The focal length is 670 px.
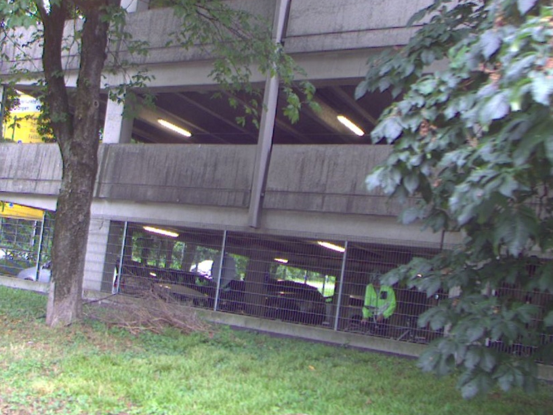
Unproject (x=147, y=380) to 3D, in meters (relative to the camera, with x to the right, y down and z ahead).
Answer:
(-1.27, 1.64, 6.39)

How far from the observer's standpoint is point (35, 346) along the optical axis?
7651 mm

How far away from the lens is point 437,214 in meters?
5.30

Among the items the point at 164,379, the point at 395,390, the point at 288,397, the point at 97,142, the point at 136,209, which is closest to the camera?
the point at 288,397

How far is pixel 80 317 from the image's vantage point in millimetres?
8725

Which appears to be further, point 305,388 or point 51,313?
point 51,313

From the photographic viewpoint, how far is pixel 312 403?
5.90 metres

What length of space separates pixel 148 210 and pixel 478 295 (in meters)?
9.57

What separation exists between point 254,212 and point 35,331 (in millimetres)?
5249

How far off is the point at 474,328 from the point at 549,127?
2.33 metres

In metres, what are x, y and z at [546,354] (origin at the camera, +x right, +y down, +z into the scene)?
(2.08, 1.11, 5.31)

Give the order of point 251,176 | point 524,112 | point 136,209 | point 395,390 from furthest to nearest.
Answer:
point 136,209 > point 251,176 > point 395,390 > point 524,112

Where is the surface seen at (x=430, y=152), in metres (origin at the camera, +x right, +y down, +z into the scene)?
(0.97, -0.32, 4.43)

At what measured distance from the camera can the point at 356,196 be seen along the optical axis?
11.9 meters

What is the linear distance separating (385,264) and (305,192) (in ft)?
24.2

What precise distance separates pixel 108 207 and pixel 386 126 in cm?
1099

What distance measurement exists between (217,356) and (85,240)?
8.24ft

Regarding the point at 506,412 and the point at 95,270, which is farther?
the point at 95,270

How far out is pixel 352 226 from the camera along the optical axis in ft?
39.4

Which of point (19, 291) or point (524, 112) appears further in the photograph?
point (19, 291)

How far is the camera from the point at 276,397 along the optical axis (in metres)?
6.07

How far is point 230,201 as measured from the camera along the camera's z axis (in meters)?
13.0

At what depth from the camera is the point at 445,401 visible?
7089mm
